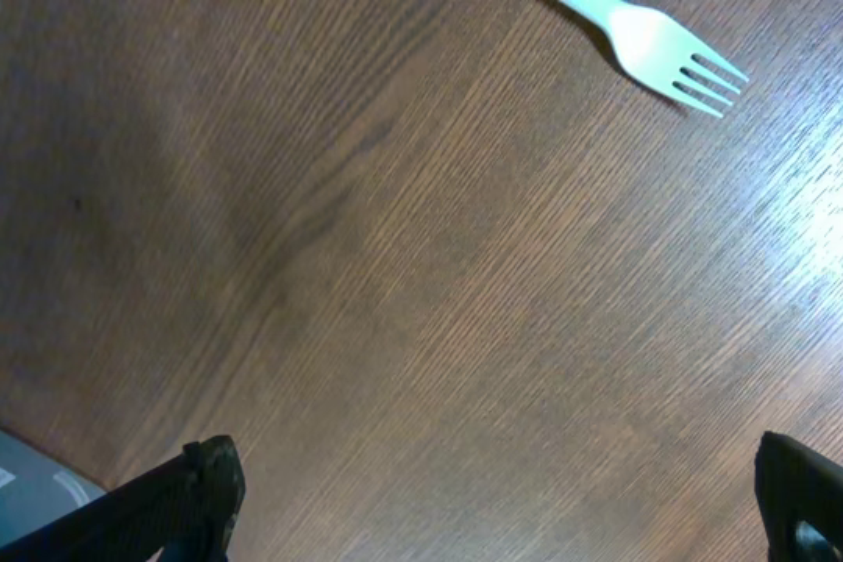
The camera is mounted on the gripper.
Relative to the gripper's fingertips, the white plastic fork near [658, 49] is positioned 2.7 inches to the right, 2.8 inches up and 6.1 inches forward.
